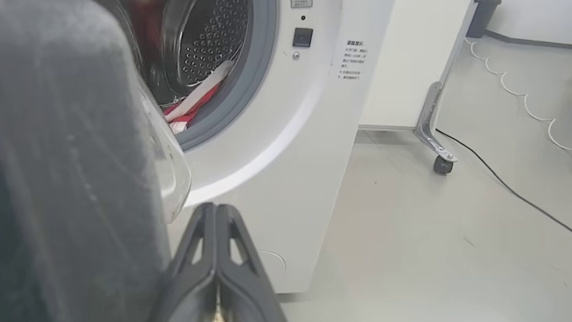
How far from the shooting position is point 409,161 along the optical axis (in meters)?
1.17

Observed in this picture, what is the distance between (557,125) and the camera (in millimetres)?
1653

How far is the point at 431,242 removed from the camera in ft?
2.88

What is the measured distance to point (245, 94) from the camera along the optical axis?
43.0 centimetres

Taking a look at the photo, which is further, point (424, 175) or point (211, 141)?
point (424, 175)

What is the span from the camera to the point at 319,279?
2.332 ft

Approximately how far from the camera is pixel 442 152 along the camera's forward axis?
114.6 centimetres

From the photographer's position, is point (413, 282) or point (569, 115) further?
point (569, 115)

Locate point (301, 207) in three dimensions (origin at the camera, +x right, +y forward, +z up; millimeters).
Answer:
(19, 529, -63)

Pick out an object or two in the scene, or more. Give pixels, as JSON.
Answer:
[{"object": "black cable", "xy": [567, 224]}]

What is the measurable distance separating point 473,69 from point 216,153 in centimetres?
202.8

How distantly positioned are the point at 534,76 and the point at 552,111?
1.697ft

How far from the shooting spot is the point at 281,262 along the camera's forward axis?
1.889ft

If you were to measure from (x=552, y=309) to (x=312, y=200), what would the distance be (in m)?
0.55

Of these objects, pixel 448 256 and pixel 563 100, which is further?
pixel 563 100

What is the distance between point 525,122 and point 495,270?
97.3cm

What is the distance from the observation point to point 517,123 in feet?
5.19

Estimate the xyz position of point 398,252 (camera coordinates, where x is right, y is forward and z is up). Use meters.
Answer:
(0.218, 0.826, -0.183)
